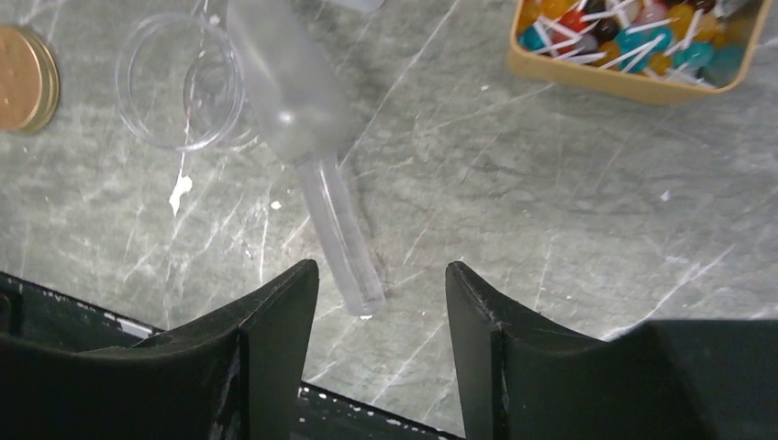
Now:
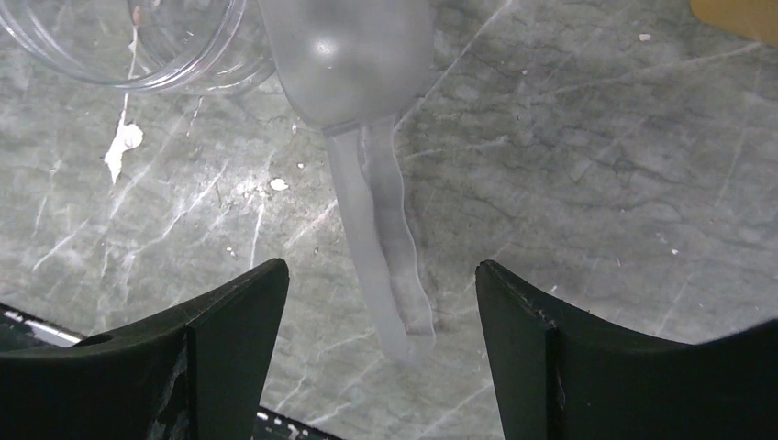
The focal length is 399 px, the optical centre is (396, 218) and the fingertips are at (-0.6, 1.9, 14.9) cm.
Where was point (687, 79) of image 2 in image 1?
[516, 109]
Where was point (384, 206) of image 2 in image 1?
[341, 212]
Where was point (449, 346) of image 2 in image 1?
[398, 309]
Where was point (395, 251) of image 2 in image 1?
[352, 242]
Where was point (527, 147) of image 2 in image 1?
[427, 162]
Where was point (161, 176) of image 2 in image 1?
[204, 208]
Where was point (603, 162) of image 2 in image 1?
[476, 167]
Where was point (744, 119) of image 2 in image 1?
[557, 129]
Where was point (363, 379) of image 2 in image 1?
[343, 340]
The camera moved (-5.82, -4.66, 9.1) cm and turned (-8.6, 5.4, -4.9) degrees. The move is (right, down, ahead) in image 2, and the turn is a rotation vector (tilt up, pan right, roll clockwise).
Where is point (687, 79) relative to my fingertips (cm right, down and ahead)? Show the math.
In image 1: (516, 109)
Lens distortion: small
Without the rotation = (516, 109) rotated by (8.6, -5.4, 4.9) degrees = (493, 55)
Disparity in x = 493 - 687 = -194 px
Pixels from centre = 493 - 396 = 97 px
Depth = (focal length * move right - pixels from centre * move ahead) / disparity = (399 * (-5.82) - 97 * 9.1) / (-194) = (-2322.18 - 882.7) / (-194) = -3204.88 / (-194) = 16.5 cm
Right of the camera ~ 12.2 cm
Down from the camera ~ -5.8 cm
Offset = (right, down, depth) - fingertips = (12.2, -5.8, 16.5) - (-0.6, 1.9, 14.9) = (12.8, -7.7, 1.6) cm
Would closing now pinch that exact spot? no
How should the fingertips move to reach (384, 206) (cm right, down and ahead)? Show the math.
In image 1: (341, 212)
Lens distortion: small
Without the rotation = (341, 212) rotated by (8.6, -5.4, 4.9) degrees = (304, 144)
Disparity in x = 304 - 384 = -80 px
Pixels from centre = 304 - 396 = -92 px
Depth = (focal length * move right - pixels from centre * move ahead) / disparity = (399 * (-5.82) - (-92) * 9.1) / (-80) = (-2322.18 - (-837.2)) / (-80) = -1484.98 / (-80) = 18.6 cm
Right of the camera = (x - centre x) * depth / focal length = (384 - 396) * 18.6 / 399 = -0.6 cm
Down from the camera = (y - centre y) * depth / focal length = (206 - 218) * 18.6 / 399 = -0.6 cm
Offset = (right, down, depth) - fingertips = (-0.6, -0.6, 18.6) - (-0.6, 1.9, 14.9) = (0.0, -2.5, 3.7) cm
Would closing now pinch that exact spot? no
